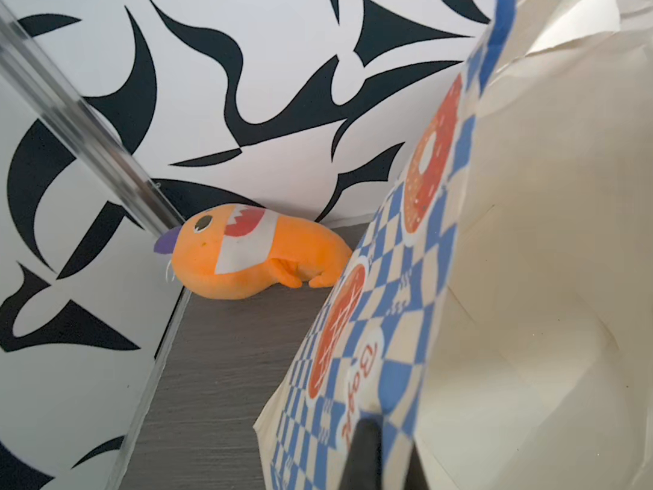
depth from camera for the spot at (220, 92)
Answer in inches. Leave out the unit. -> 17.8
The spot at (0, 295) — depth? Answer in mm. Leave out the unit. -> 430
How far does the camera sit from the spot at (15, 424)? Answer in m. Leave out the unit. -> 0.434
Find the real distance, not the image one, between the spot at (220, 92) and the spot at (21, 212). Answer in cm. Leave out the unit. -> 22.8
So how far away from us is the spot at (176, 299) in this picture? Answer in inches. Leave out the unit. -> 24.9
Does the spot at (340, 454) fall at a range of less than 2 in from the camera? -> No.
